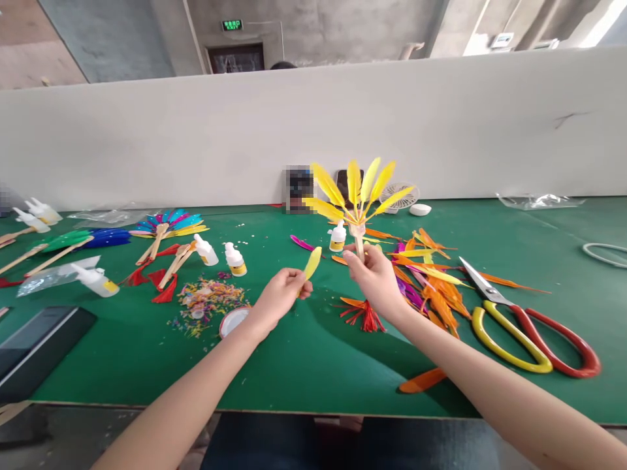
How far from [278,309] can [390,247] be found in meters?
0.33

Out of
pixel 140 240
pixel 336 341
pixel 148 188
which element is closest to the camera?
pixel 336 341

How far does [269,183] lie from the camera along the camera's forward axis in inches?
26.18

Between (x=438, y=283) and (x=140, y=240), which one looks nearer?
(x=438, y=283)

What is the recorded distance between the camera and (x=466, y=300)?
0.38 m

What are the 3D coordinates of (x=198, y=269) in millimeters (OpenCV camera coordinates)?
(-236, 95, 402)

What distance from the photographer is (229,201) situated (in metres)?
0.65

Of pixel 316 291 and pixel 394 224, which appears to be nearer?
pixel 316 291

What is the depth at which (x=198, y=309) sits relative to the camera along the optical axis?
0.32 m

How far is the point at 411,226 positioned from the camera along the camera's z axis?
1.952 ft

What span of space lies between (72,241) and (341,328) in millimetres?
695

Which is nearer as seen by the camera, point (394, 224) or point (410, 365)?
point (410, 365)

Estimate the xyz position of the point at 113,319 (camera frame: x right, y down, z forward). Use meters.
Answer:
(-0.328, 0.184, 0.298)

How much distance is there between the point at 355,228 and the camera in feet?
1.00

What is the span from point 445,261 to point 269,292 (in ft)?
1.22

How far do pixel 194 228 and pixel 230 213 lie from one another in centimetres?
12.8

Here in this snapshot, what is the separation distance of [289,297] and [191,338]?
172 millimetres

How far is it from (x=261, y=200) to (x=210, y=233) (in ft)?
0.71

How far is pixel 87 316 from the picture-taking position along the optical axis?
0.932 feet

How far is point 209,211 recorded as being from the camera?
629 millimetres

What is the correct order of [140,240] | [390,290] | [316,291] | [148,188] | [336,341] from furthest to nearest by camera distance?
[148,188] → [140,240] → [316,291] → [336,341] → [390,290]

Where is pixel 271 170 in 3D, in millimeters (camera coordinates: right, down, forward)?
(-137, -277, 668)

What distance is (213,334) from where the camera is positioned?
0.938 ft
